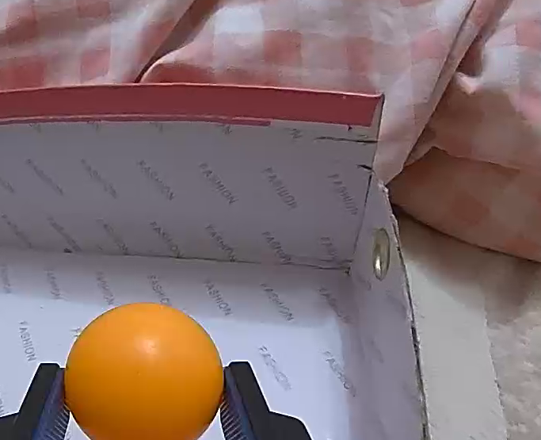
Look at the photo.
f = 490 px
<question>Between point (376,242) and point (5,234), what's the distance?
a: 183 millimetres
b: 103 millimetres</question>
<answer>a</answer>
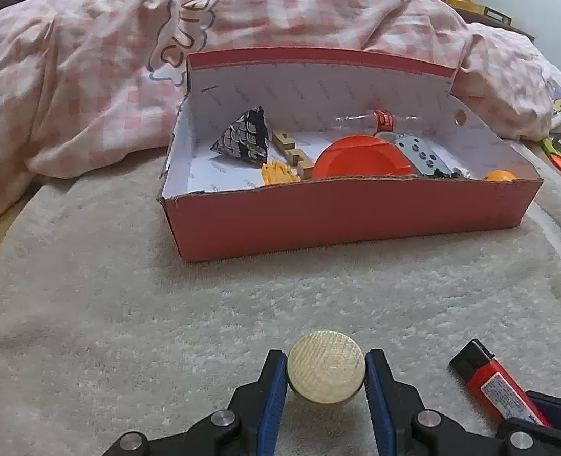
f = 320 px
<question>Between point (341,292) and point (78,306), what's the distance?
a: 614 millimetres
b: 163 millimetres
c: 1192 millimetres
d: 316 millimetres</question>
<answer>b</answer>
